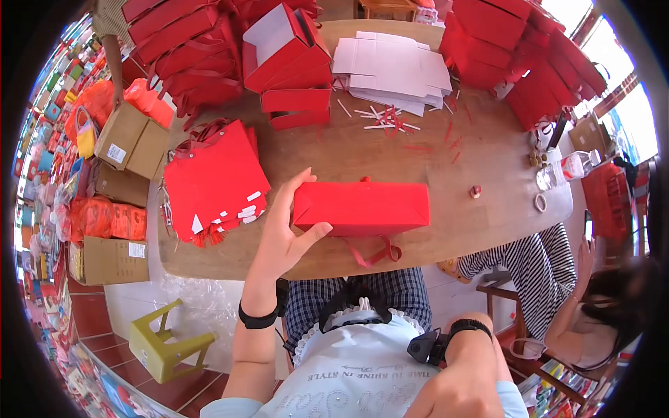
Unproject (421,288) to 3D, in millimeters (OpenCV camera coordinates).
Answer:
(237, 218, 546)

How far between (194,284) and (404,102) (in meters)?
1.394

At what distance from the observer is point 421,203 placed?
0.869 ft

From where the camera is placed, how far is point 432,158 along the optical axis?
0.418 metres

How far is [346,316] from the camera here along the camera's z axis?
0.460 metres

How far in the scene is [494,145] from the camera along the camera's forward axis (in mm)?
426

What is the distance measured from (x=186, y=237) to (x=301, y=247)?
32.9cm

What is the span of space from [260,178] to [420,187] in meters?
0.289

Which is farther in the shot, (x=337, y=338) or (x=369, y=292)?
(x=369, y=292)

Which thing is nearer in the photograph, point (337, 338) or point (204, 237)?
point (337, 338)

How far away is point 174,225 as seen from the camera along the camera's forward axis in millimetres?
382

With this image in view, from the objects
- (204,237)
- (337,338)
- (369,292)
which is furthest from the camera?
(369,292)

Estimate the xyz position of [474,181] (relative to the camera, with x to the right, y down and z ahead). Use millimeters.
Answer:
(309, -68, 407)

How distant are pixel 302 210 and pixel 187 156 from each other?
12.57 inches

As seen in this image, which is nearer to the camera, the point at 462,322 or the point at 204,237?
the point at 462,322

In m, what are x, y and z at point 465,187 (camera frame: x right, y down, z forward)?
(0.282, -0.054, 0.407)

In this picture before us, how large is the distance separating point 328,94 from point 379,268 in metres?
0.333

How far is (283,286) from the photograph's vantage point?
335 millimetres

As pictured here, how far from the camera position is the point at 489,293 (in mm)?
943

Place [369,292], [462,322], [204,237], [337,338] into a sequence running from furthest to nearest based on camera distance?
[369,292]
[204,237]
[337,338]
[462,322]

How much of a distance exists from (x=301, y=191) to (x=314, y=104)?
0.195 metres

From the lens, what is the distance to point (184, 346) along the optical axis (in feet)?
2.352

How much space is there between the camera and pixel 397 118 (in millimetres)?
433
